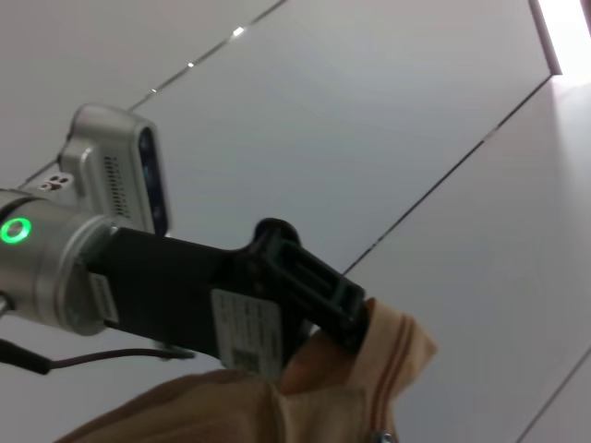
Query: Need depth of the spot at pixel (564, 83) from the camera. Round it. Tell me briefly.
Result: Roughly 104 cm.
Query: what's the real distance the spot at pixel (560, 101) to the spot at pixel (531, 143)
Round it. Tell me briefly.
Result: Looks like 13 cm.
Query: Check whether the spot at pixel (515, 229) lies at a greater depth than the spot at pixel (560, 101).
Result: No
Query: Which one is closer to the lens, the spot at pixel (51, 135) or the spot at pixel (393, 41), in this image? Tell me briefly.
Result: The spot at pixel (51, 135) is closer.
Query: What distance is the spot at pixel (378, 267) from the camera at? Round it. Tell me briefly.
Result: About 89 cm.
